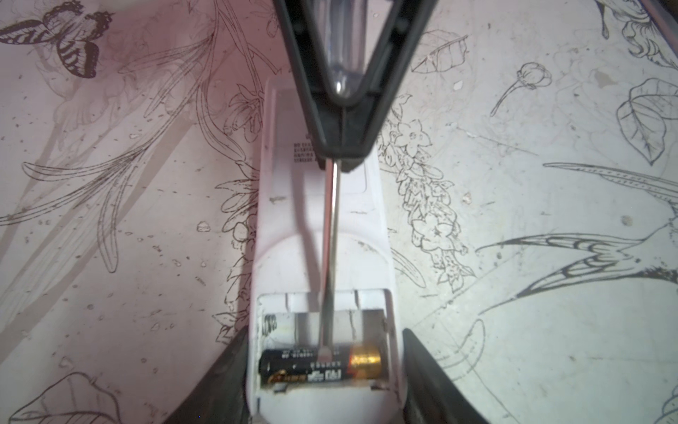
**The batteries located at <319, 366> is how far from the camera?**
8.4cm

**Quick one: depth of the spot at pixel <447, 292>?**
10.5cm

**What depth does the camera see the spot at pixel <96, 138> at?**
13.4cm

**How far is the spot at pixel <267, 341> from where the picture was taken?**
9.0cm

